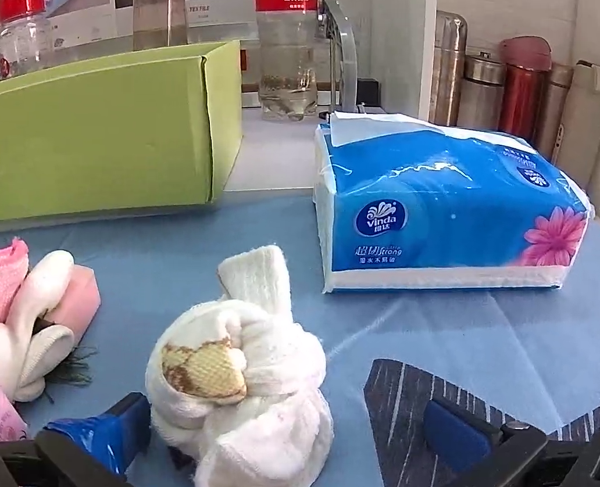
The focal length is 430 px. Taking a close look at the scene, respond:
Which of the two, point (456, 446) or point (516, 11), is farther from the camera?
point (516, 11)

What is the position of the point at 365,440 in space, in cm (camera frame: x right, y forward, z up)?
(2.3, 13.9, -6.8)

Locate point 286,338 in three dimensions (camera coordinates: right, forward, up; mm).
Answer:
(-4, 122, -27)

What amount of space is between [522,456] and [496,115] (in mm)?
570

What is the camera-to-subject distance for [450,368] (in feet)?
0.55

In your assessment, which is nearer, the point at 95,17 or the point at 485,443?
the point at 485,443

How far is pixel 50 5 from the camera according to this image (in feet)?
1.40

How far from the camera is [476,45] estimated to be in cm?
52.8

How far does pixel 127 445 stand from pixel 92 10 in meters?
0.54

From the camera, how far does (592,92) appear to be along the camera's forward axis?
1.460 ft

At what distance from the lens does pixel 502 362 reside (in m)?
0.17

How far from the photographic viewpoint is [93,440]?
0.09 metres

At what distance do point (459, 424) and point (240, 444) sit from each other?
0.188 feet

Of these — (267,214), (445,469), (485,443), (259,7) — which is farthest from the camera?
(259,7)

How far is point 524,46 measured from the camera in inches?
19.43

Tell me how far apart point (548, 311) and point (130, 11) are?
53.6 cm

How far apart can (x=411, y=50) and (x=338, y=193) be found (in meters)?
0.27

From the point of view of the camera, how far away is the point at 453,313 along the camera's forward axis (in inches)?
7.77

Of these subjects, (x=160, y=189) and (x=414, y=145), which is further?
(x=160, y=189)

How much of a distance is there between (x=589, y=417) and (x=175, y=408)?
159mm

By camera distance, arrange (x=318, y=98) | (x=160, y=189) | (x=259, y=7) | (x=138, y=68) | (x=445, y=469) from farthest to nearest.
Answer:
(x=318, y=98), (x=259, y=7), (x=160, y=189), (x=138, y=68), (x=445, y=469)

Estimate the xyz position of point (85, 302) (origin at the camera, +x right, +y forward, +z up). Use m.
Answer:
(-0.099, 0.182, -0.025)

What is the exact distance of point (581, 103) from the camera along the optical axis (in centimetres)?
47.0
